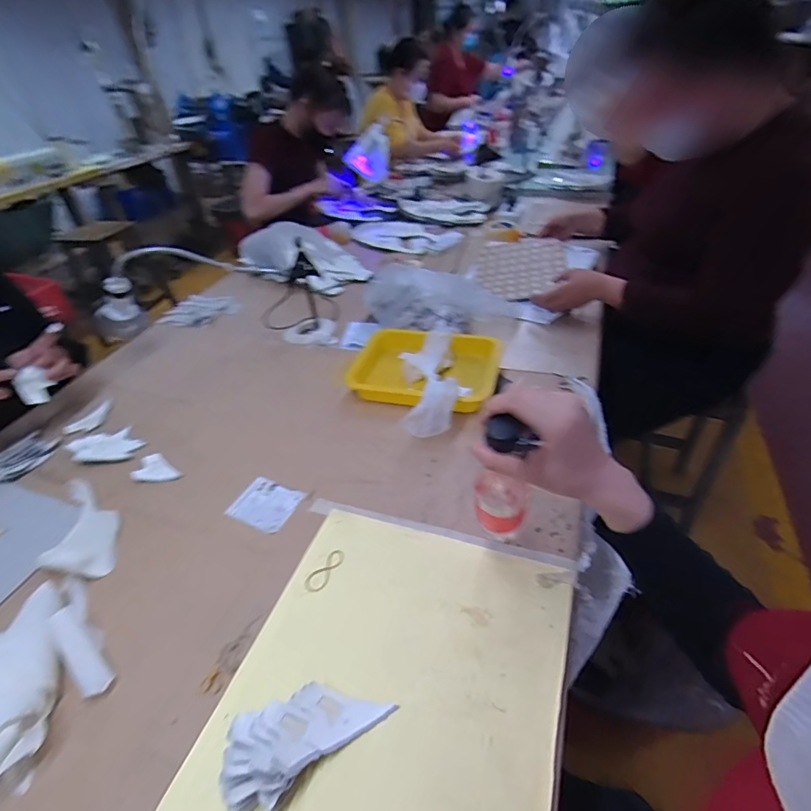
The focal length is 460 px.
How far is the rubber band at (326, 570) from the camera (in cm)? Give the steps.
Edge pixels: (343, 553), (306, 590)
Real size ~ 6.4 cm
Size in pixels = sqrt((343 - 306)**2 + (590 - 553)**2) = 52 px
Distance from the camera = focal length * real size / size in pixels = 460 * 6.4 / 52 = 56.6 cm
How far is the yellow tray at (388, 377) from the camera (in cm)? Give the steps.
Edge pixels: (352, 362), (497, 377)
Real size ~ 26.4 cm
Size in pixels = sqrt((497 - 352)**2 + (377 - 362)**2) = 146 px
Distance from the camera = focal length * real size / size in pixels = 460 * 26.4 / 146 = 83.2 cm
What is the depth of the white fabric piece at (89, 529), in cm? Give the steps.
Edge pixels: (86, 482), (49, 570)
Real size ~ 13.2 cm
Size in pixels = sqrt((86 - 49)**2 + (570 - 482)**2) = 95 px
Distance from the camera = focal length * real size / size in pixels = 460 * 13.2 / 95 = 63.9 cm
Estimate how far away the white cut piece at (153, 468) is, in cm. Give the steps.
Edge pixels: (130, 477), (181, 473)
Real size ~ 7.8 cm
Size in pixels = sqrt((181 - 130)**2 + (477 - 473)**2) = 51 px
Distance from the camera = focal length * real size / size in pixels = 460 * 7.8 / 51 = 70.4 cm
